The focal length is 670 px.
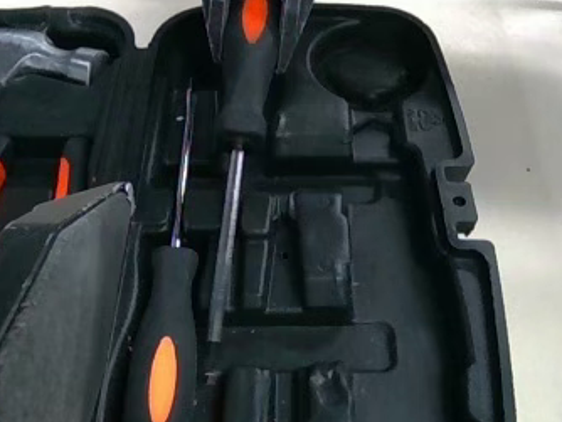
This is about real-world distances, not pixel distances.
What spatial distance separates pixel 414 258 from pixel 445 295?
0.021 meters

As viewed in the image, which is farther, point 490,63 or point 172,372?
point 490,63

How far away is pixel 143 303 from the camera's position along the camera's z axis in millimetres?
241

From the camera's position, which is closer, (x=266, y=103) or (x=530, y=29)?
(x=266, y=103)

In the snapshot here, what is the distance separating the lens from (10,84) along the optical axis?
301 millimetres

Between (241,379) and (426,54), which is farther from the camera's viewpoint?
(426,54)

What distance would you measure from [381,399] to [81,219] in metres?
0.172

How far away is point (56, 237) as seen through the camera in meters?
0.075

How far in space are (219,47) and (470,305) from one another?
15.1 cm

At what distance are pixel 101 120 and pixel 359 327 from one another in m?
0.139

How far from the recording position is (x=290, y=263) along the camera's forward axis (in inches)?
9.97

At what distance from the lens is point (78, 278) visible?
0.265 ft

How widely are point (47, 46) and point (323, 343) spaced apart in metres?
0.196

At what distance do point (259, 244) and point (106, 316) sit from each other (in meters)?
0.163

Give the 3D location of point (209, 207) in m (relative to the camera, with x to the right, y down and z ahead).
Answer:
(-0.028, -0.001, 0.261)

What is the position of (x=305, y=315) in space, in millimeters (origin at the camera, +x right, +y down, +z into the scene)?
(9, 38, 244)

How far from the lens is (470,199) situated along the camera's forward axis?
0.257m

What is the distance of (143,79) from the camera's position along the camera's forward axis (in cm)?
29.6

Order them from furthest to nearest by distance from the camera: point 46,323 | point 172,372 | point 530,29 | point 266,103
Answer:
point 530,29
point 266,103
point 172,372
point 46,323

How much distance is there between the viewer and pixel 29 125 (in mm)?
288

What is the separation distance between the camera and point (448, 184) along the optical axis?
261mm

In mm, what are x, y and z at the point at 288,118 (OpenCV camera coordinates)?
(3, -40, 286)

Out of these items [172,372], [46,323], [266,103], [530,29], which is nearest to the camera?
[46,323]
